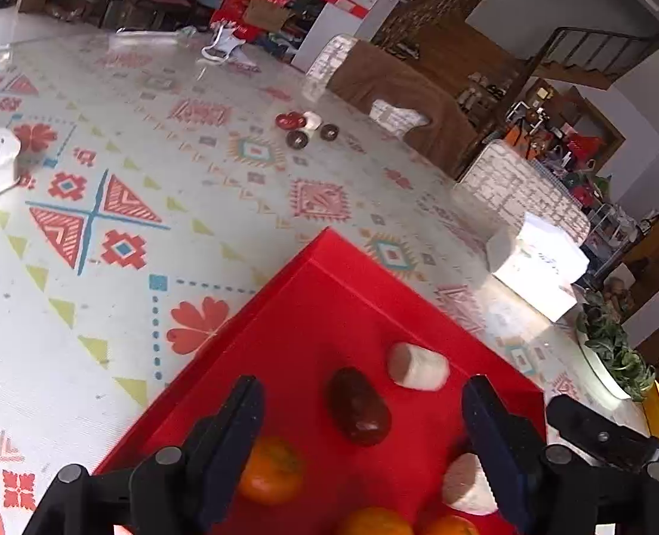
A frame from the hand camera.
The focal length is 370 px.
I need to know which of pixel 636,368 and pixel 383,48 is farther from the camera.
pixel 383,48
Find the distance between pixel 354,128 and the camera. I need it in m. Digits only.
0.62
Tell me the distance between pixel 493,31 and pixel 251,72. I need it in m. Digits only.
4.92
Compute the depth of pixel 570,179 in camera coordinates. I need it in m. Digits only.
2.45
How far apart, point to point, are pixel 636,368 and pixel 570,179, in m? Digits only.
2.66
